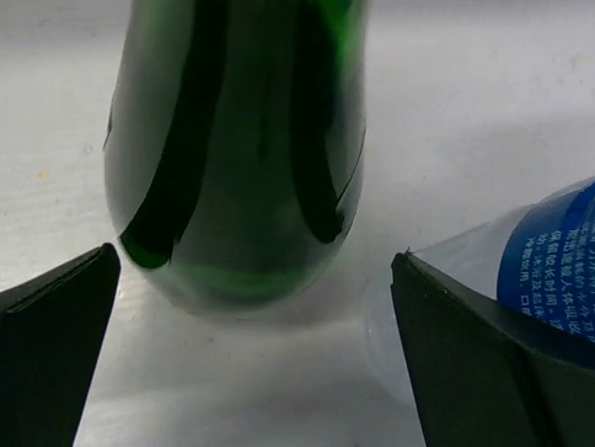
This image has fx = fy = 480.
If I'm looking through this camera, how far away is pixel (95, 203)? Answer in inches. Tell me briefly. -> Depth: 7.8 inches.
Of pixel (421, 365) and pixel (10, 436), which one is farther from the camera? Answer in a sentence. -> Pixel (421, 365) is further away.
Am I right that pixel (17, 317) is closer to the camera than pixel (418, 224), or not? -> yes
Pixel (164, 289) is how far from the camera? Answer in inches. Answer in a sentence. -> I'd estimate 7.5 inches.
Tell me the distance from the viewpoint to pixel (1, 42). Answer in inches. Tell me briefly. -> Close to 8.1 inches.
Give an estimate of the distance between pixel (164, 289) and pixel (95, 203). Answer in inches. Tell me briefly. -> approx 1.9 inches
